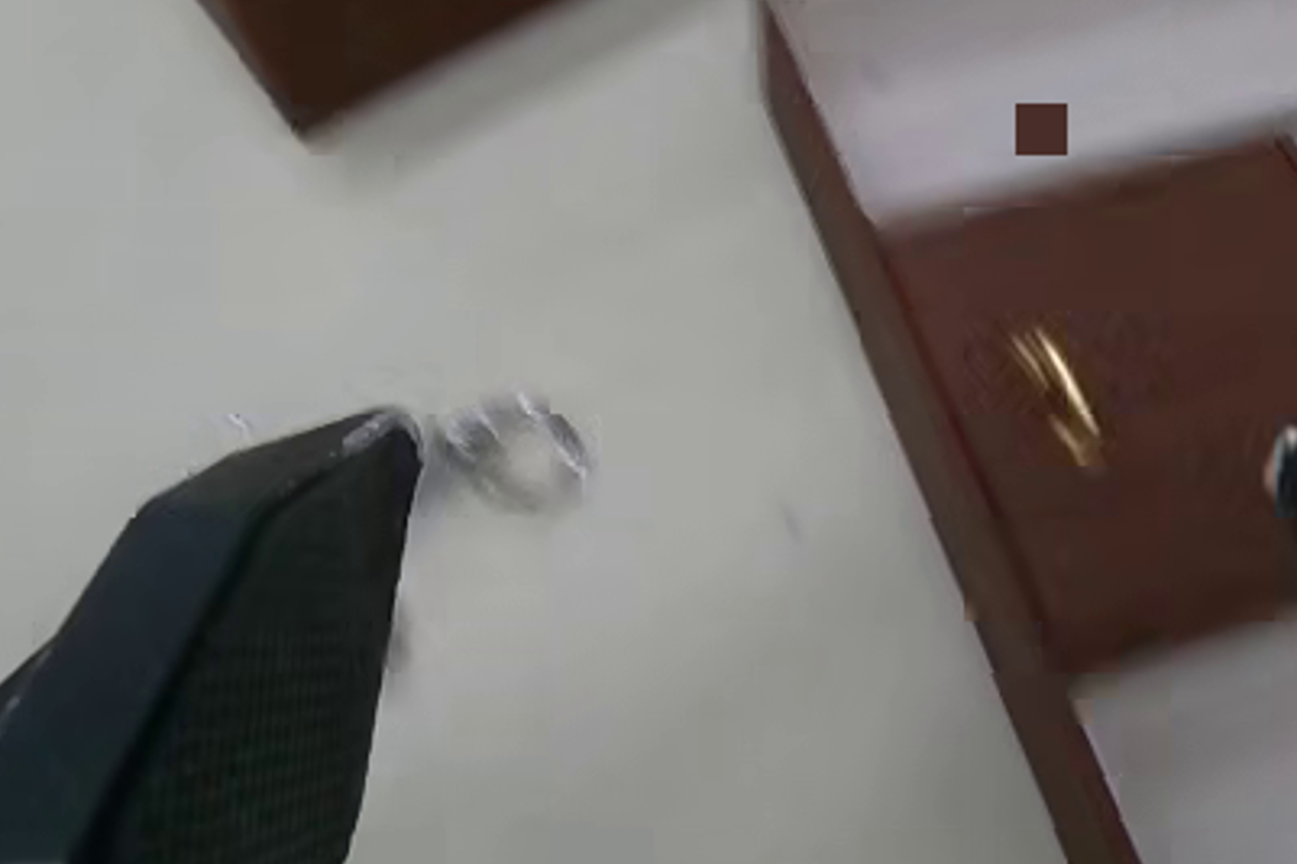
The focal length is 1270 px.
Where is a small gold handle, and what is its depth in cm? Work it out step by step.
Location: (1033, 347)
Opposite edges: (1026, 331), (1098, 469)
Span in pixels = √((1098 - 1026)² + (469 - 331)²) = 156 px
Physical span ≈ 2.6 cm
Depth = focal length · physical span / span in pixels = 1270 · 2.6 / 156 = 21.2 cm
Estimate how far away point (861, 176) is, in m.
0.254
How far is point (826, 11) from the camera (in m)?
0.252
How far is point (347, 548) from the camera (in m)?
0.084
